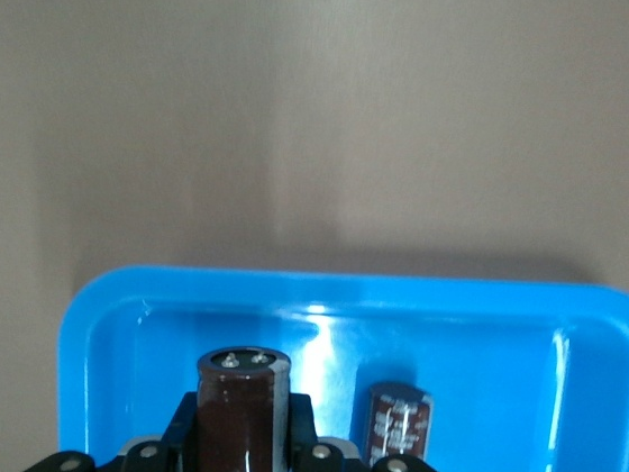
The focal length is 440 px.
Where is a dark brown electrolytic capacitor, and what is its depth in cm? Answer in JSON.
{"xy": [243, 391], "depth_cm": 12.8}
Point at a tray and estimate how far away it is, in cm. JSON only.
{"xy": [520, 363], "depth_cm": 21.5}
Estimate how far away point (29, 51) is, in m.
0.193
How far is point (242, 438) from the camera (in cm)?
12.9
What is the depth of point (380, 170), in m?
0.204
